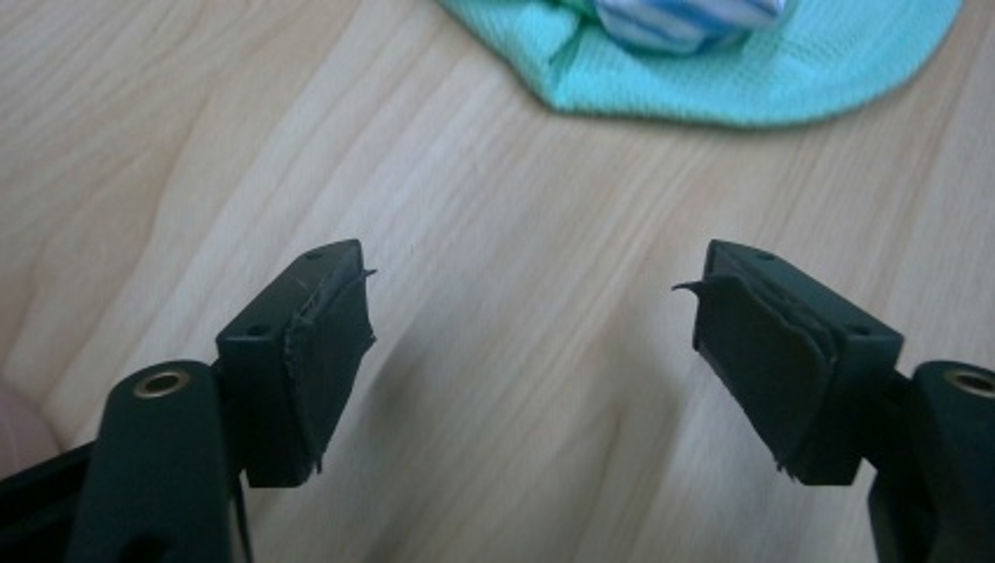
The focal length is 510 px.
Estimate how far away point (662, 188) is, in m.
0.132
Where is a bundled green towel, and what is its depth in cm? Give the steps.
Pixel: (806, 69)
Opposite edges: (510, 63), (923, 63)
Span in pixels = 923 - 510 = 413 px
Physical span ≈ 12.0 cm
Distance = focal length * physical span / span in pixels = 510 * 12.0 / 413 = 14.8 cm
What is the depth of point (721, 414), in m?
0.110
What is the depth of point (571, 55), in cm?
14.4
